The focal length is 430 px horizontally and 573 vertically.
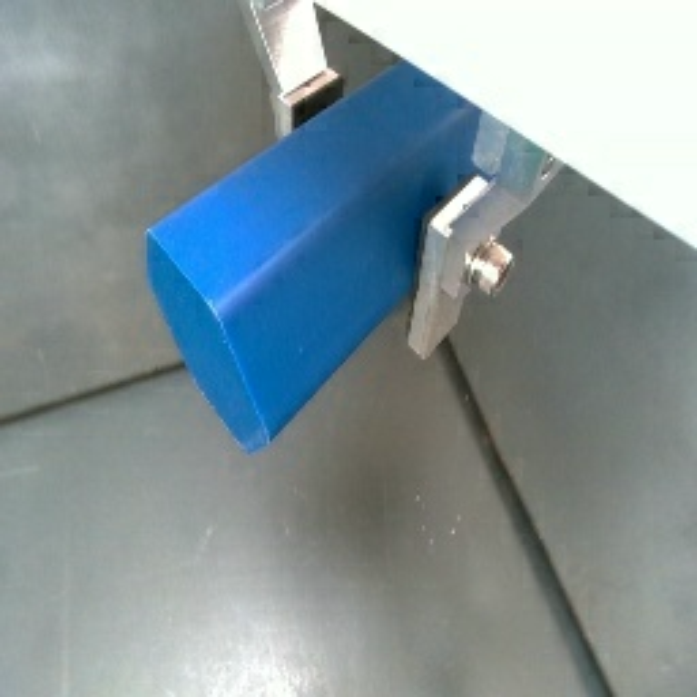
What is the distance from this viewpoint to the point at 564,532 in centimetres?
22.5

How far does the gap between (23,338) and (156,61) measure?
0.490 feet

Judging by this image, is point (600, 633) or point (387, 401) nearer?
point (600, 633)

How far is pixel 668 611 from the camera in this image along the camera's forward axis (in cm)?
19.3

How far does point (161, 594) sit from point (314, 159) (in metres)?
0.195

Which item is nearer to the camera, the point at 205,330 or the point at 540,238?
the point at 205,330

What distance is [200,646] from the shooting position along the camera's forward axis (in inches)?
8.46

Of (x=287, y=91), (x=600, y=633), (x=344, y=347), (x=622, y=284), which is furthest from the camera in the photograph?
(x=622, y=284)

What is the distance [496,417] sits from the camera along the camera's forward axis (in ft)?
0.852

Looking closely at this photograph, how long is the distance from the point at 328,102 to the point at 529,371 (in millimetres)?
171

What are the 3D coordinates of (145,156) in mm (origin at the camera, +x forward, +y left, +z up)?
(257, 118, 89)

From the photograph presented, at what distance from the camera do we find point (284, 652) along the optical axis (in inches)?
8.46

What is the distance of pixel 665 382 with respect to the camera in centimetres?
20.8

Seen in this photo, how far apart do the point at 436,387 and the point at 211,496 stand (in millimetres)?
152

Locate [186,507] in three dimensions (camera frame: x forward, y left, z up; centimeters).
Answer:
(24.6, 8.9, -6.8)

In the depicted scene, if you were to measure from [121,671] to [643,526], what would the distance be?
0.857 feet

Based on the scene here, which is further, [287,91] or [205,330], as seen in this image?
[287,91]

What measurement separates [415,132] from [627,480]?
176mm

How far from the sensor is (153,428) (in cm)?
26.8

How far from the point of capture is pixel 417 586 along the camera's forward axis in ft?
0.755

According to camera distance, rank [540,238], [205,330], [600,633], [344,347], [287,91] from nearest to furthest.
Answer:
[205,330], [344,347], [287,91], [600,633], [540,238]

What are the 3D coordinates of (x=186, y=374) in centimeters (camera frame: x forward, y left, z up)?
(28.6, 10.3, -1.1)

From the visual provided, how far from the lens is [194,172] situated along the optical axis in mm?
265
